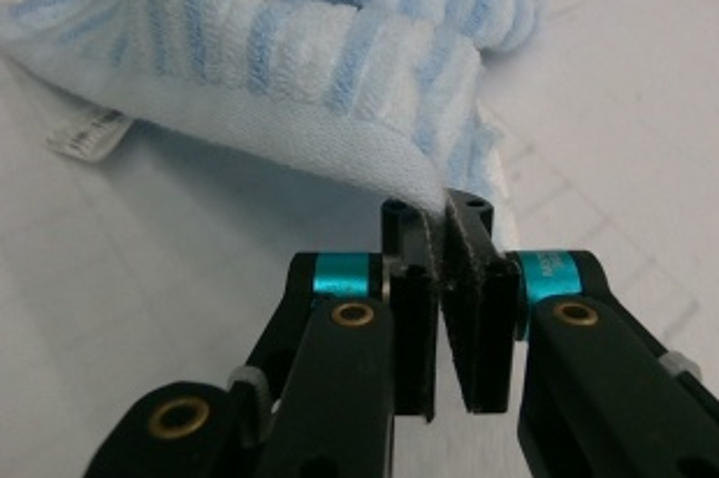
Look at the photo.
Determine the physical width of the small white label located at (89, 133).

22 mm

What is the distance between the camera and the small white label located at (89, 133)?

161 mm

